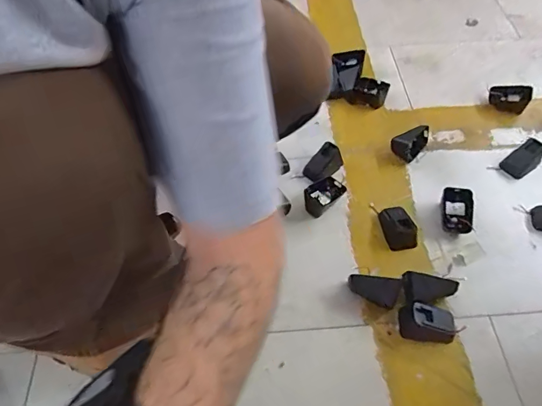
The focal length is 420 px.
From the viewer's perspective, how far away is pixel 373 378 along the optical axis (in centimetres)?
51.7

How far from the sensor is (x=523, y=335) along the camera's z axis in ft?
1.78

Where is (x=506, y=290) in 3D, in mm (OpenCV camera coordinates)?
(333, 123, 591)

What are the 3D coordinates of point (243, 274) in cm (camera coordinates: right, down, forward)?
(-1.7, 4.4, 26.0)

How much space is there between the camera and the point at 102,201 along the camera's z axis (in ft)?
0.69

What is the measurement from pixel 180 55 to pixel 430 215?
0.54 metres

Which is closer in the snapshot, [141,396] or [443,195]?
[141,396]

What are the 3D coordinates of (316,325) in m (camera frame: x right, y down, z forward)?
(0.060, 0.160, 0.549)

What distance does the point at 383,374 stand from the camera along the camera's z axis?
0.53 metres

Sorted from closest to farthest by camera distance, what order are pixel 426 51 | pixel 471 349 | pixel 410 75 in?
pixel 471 349
pixel 410 75
pixel 426 51

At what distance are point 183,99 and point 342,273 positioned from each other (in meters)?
0.43

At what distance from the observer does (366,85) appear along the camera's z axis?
0.80 meters

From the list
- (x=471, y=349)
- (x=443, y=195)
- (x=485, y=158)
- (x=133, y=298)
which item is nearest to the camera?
(x=133, y=298)

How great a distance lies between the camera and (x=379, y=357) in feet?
1.77

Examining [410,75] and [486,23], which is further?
[486,23]

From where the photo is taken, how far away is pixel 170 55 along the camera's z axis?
21.2 cm

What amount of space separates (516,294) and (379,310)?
198mm

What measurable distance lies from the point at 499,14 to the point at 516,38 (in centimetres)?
8.3

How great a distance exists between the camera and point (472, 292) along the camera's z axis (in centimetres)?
58.4

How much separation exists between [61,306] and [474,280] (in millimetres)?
545

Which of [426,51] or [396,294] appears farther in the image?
[426,51]

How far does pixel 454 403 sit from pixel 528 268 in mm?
244

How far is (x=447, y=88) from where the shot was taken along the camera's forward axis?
2.794 ft
